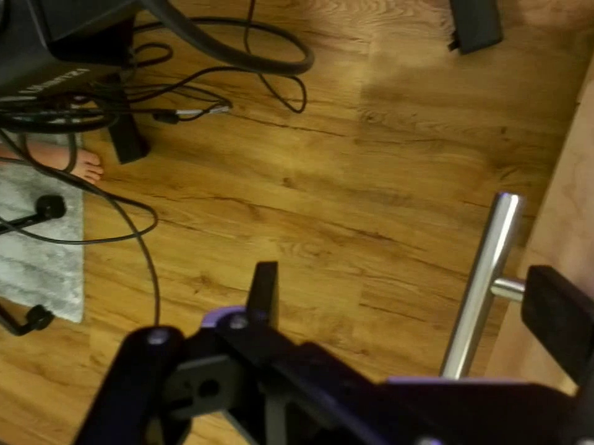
Guess how far the surface at <503, 37> is from the lens. No need to be exact.

32 inches

Find the distance between the surface at <381, 309> and the camera. No need to be exact.

39 inches

Give the depth of the surface at <401, 366> relative to the camera. No need to be exact.

40 inches

What's the distance from my viewpoint to the surface at <81, 363>? No need to be exact.

53 inches

How far does the camera sit from the surface at <388, 107>? No need to be exact.

35 inches

Of the surface at <455, 83> and the surface at <216, 214>, which is a longer way from the camera?

The surface at <216, 214>

For the log: distance between the surface at <503, 37> and the surface at <388, 107>? No need to be exact.

9 inches

